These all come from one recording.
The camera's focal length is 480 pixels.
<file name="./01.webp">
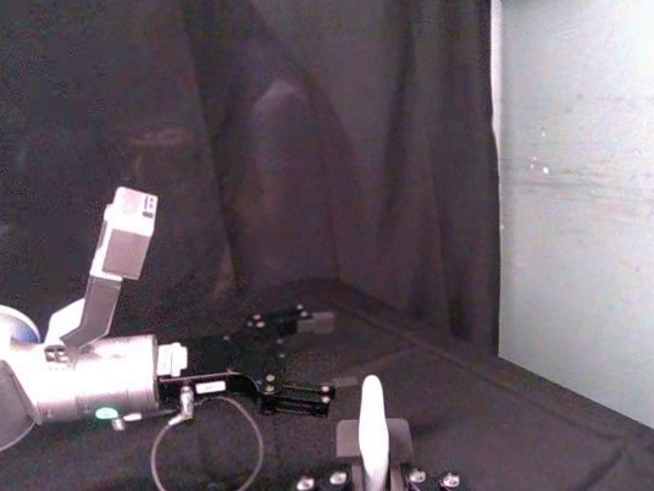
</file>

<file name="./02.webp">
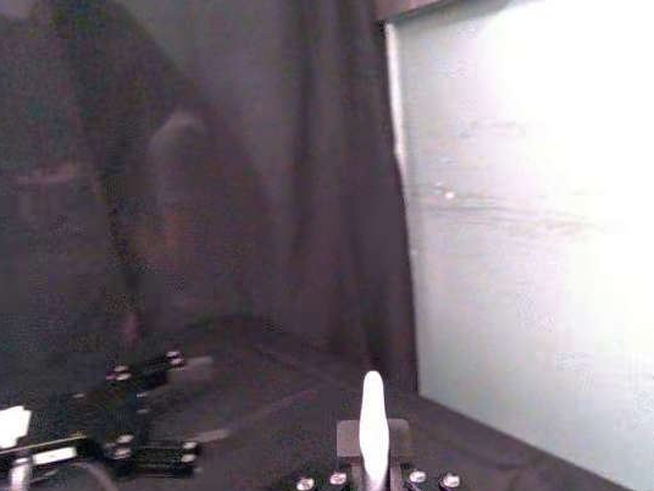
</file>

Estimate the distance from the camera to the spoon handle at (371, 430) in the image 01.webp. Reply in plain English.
Roughly 139 mm.
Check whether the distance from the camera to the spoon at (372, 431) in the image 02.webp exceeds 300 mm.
No.
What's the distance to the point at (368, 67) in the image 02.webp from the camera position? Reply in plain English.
Maybe 831 mm.
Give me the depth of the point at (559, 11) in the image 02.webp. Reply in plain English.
It's 624 mm away.
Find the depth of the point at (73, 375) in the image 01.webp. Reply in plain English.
340 mm or so.
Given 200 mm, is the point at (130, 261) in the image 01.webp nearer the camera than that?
No.
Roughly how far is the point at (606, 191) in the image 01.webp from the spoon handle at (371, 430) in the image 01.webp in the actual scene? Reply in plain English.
~733 mm
